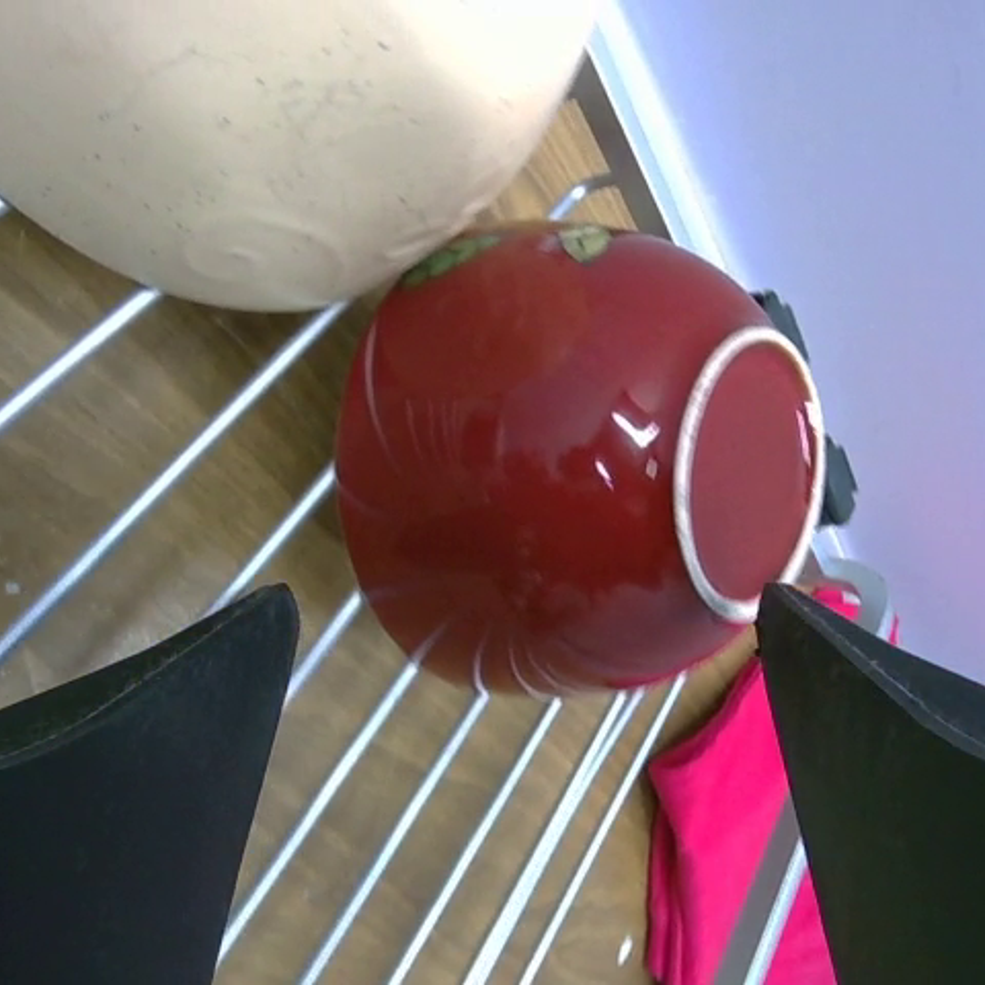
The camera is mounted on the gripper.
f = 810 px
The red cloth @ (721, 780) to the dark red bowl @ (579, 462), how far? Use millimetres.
Somewhere around 231 millimetres.
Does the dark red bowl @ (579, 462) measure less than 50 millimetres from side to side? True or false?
False.
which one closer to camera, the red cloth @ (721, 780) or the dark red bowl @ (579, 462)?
The dark red bowl.
